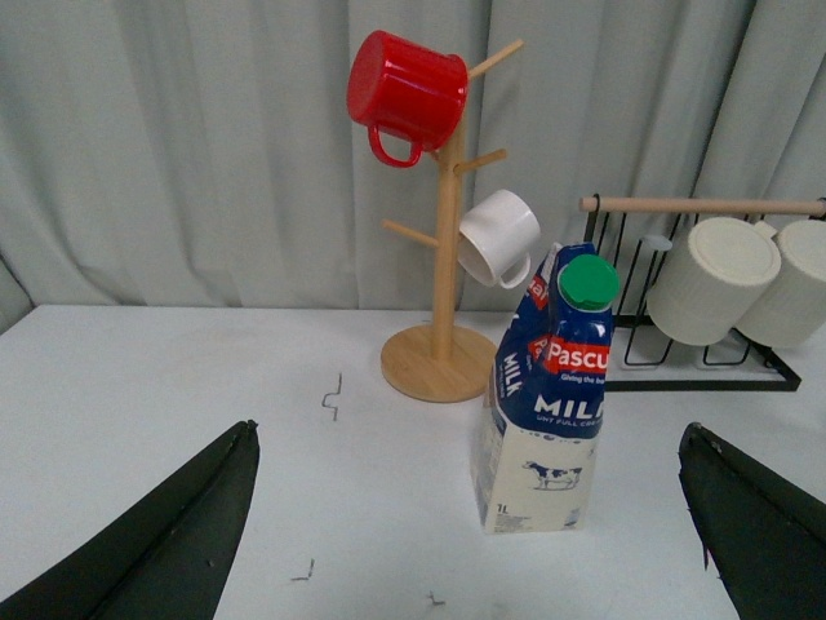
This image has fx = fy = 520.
What's the distance to the green cap from the camera position?
A) 16 cm
B) 28 cm
B)
how far sideways is the cup at (500, 229) from the tool tip
A) left by 7 cm
B) right by 7 cm
B)
What distance lies between the small white mug at (715, 274) and the tips of the gripper?
A) 11 cm
B) 40 cm
C) 78 cm
D) 21 cm
B)
What forward advance puts the fingertips level with the wooden mug tree?
A) 67 cm
B) 20 cm
C) 36 cm
C)
